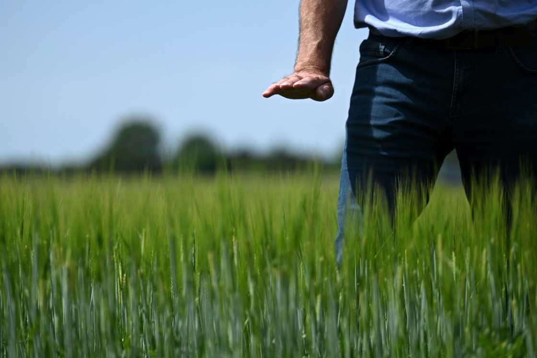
Euclidean distance the jeans front pocket at column 377, row 50 to the belt buckle at column 464, row 47: 0.17m
the spot at pixel column 508, row 241 camera depth: 1.88m
the belt buckle at column 464, row 47 distance from lens: 1.98m
the jeans front pocket at column 377, row 50 distance to camera: 2.02m
